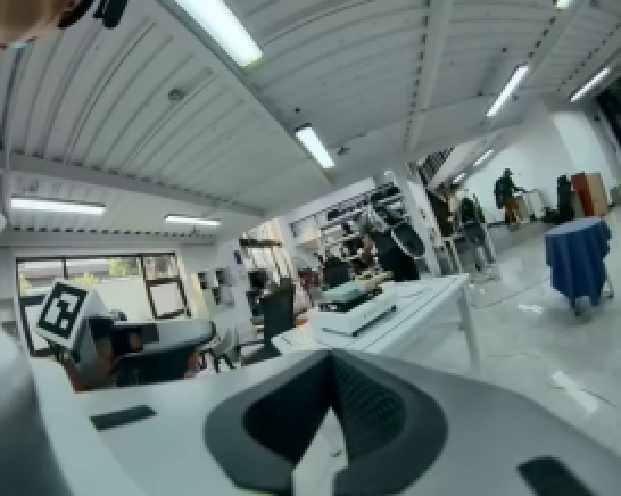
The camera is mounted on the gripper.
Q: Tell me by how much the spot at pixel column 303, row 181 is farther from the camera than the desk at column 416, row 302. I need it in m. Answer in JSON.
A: {"result_m": 3.42}
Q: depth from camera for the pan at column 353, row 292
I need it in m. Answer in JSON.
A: {"result_m": 0.68}
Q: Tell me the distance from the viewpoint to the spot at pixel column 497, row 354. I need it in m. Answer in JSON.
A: {"result_m": 0.95}
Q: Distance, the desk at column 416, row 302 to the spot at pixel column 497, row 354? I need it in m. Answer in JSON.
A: {"result_m": 1.12}
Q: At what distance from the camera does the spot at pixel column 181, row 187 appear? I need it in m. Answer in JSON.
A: {"result_m": 2.87}
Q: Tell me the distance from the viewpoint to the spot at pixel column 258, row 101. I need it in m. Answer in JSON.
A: {"result_m": 1.62}
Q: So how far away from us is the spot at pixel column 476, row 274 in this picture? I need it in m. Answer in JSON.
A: {"result_m": 2.63}
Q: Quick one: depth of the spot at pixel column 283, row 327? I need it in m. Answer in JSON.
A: {"result_m": 1.67}
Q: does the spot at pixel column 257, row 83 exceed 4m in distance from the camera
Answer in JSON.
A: {"result": false}
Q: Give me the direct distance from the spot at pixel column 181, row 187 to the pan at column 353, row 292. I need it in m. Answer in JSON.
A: {"result_m": 3.32}
